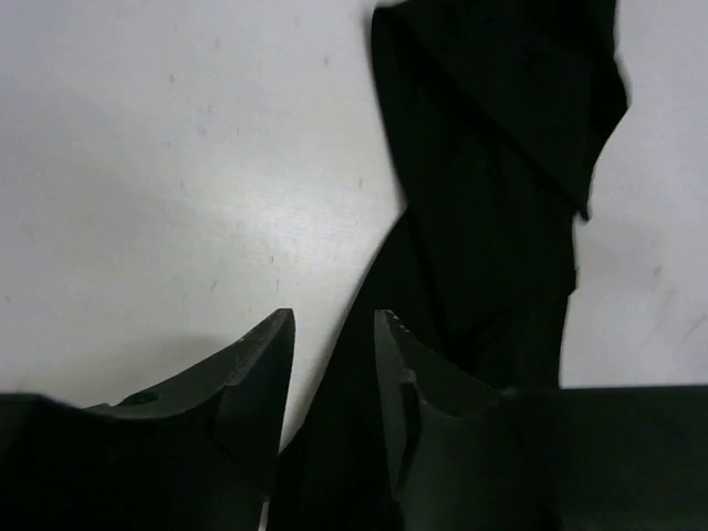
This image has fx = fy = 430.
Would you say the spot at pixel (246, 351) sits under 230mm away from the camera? yep
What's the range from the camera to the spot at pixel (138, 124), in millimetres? Looking through the camera, the spot at pixel (138, 124) is about 180mm away.
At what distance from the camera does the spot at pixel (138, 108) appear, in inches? The spot at pixel (138, 108) is at a depth of 7.1in.
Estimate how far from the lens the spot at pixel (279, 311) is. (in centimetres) In this image, the depth of the spot at pixel (279, 311) is roughly 14.3cm.
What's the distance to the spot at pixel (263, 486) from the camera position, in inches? The estimated depth of the spot at pixel (263, 486) from the camera is 4.1in.
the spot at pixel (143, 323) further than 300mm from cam nope
